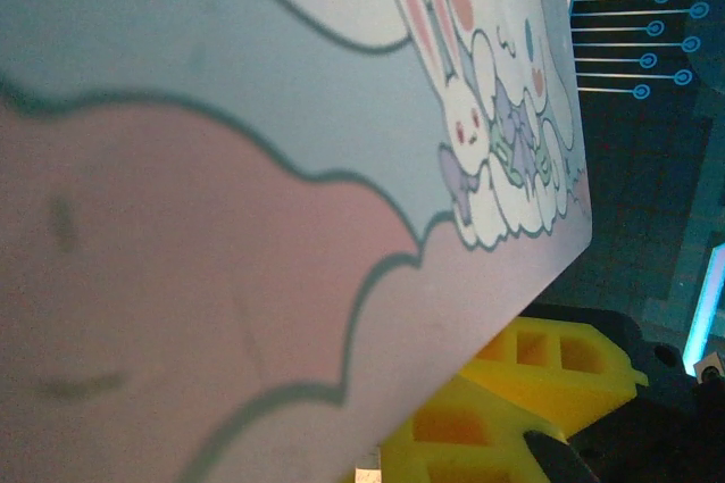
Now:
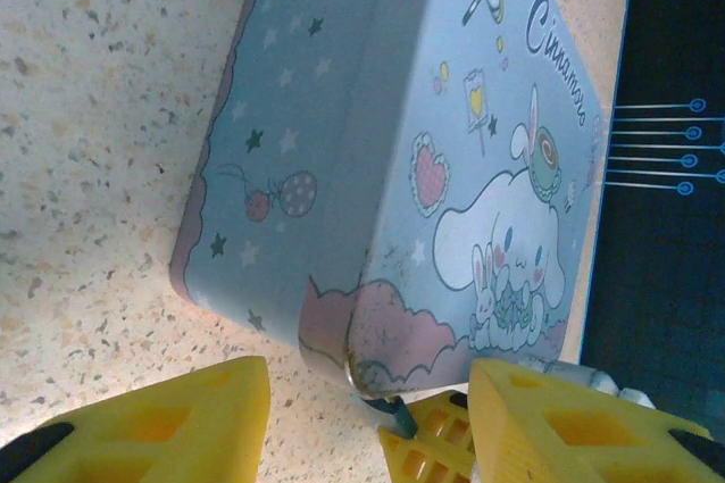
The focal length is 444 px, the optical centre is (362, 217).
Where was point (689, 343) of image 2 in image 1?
[634, 254]
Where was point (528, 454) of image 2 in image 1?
on the gripper
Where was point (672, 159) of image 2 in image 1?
[630, 59]
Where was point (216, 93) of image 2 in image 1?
out of view
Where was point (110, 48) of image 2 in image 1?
out of view
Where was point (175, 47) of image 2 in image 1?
out of view
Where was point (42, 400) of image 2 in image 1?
out of view
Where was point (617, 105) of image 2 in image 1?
out of view
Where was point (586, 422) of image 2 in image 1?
on the gripper
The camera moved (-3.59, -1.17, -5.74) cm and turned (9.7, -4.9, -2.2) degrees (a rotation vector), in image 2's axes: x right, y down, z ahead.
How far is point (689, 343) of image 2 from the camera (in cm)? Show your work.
Same point in image 1: (634, 254)
Lens distortion: small
Without the rotation = (634, 254) rotated by (-9.7, 4.9, 2.2) degrees = (696, 349)
Disparity in x = 696 - 689 = 7 px, too small to triangulate
Depth ~ 58.1 cm
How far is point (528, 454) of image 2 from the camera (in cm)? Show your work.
Same point in image 1: it moves with the camera, so can't triangulate
Depth ~ 6.1 cm
